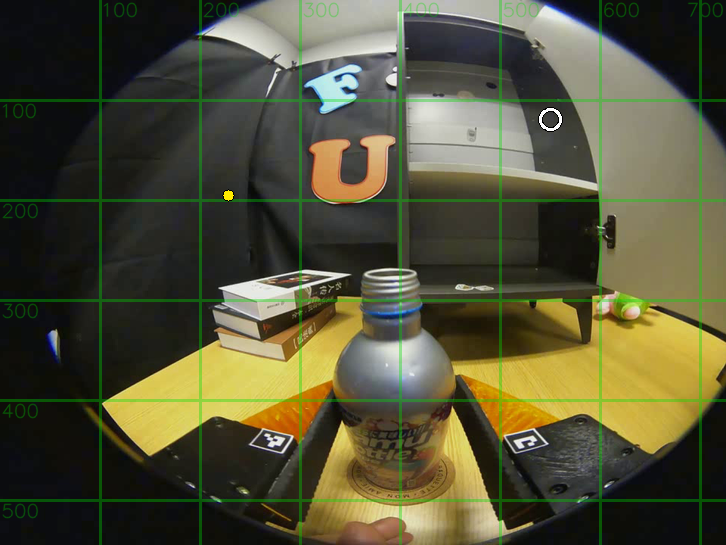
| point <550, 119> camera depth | 31.9 centimeters. |
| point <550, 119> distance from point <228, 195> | 98.8 centimeters. |
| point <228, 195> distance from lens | 71.9 centimeters. |
